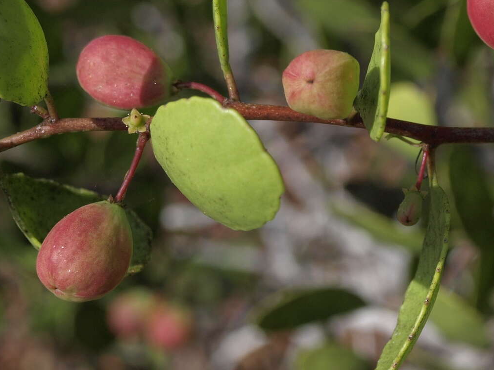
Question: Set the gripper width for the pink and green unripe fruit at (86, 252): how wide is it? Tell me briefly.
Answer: 1.0 cm

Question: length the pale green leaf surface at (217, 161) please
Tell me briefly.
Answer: 1.6 cm, roughly.

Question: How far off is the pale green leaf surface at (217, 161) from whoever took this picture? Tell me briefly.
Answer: 12.1 cm from the camera.

